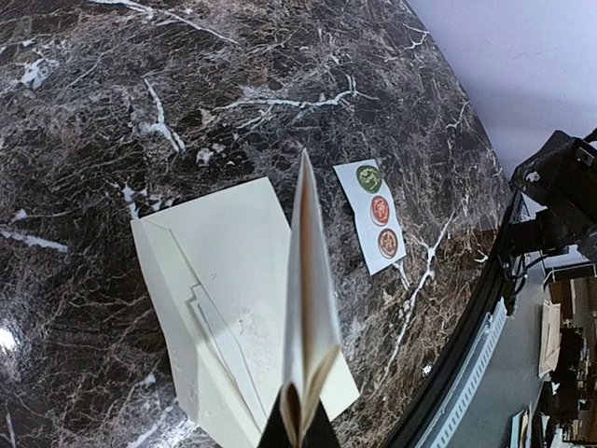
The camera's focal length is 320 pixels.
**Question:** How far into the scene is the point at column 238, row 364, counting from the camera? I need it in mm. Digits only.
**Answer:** 216

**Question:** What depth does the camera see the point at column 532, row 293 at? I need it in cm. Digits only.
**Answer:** 58.7

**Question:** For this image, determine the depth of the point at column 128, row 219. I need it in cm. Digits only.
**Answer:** 19.9

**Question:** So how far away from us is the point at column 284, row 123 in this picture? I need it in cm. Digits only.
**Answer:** 28.8

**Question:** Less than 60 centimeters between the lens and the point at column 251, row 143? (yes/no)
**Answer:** Yes.

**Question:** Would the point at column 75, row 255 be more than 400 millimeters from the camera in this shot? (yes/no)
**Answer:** No.

